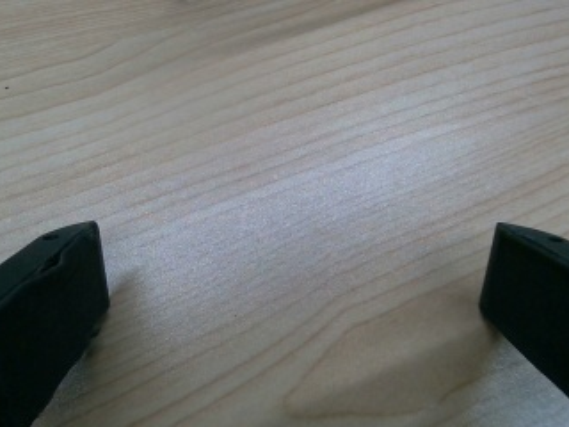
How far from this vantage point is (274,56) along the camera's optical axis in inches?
5.39

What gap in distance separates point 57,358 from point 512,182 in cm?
12.7

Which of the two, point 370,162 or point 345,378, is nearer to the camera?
point 345,378

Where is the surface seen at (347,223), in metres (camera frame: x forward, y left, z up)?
(0.110, -0.017, -0.003)

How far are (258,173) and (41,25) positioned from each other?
0.104 meters

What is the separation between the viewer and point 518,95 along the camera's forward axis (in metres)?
0.137

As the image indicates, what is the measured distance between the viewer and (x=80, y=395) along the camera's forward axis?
8.5cm

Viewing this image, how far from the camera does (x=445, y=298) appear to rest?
103mm

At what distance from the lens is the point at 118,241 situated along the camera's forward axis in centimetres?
10.2

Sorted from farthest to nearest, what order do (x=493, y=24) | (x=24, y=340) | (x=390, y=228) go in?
(x=493, y=24)
(x=390, y=228)
(x=24, y=340)

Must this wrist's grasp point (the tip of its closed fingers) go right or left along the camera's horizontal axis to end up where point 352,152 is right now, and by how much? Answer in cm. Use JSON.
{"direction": "right", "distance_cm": 2.0}

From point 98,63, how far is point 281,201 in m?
0.083

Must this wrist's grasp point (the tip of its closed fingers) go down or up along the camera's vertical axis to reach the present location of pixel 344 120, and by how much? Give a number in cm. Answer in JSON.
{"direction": "up", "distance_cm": 3.7}

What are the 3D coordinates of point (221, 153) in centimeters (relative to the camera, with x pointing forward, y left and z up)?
(11.7, 1.9, 1.8)

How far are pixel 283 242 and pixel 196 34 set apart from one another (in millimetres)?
87

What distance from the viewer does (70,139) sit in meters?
0.115

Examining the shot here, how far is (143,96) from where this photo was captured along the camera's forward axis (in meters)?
0.124

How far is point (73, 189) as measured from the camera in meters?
0.108

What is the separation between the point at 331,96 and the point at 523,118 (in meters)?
0.063

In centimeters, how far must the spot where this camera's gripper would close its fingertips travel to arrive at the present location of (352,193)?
2.2

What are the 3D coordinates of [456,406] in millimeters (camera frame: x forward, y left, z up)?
(91, -39, -44)

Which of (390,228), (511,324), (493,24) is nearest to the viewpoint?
(511,324)

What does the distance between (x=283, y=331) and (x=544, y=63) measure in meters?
0.135

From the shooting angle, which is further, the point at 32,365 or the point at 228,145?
the point at 228,145

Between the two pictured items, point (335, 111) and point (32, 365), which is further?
point (335, 111)

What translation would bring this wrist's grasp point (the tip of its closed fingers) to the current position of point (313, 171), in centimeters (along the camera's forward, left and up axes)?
(0.4, -0.7, 1.9)

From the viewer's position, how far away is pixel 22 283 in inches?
2.27
